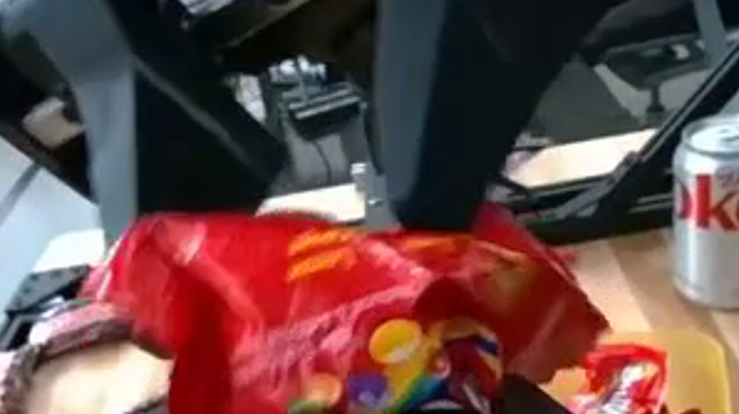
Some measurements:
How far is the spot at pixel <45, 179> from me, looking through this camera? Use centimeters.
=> I'd estimate 351.9 cm.
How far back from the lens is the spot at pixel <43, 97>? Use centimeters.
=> Roughly 19.6 cm from the viewpoint.
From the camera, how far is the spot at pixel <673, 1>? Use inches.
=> Roughly 74.2 in.
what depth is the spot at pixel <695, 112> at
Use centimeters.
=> The depth is 60.1 cm.
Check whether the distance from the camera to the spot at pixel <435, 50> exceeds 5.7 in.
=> No.
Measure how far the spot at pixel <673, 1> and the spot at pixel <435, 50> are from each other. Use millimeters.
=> It's about 1965 mm.
